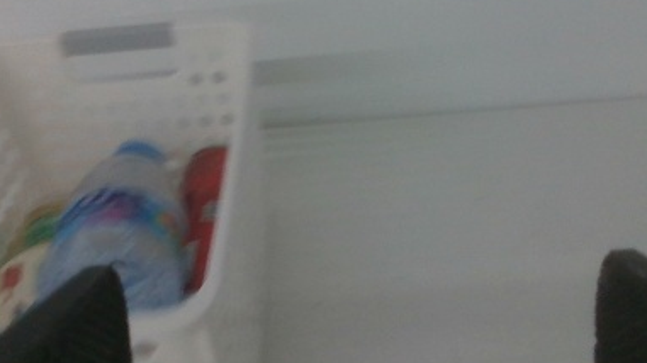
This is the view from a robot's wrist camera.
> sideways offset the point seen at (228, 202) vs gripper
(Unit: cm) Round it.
left: 5
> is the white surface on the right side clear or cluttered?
clear, nothing on it
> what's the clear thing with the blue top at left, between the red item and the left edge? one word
bottle
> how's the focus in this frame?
blurry, out of focus
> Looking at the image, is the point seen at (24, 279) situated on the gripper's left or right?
left
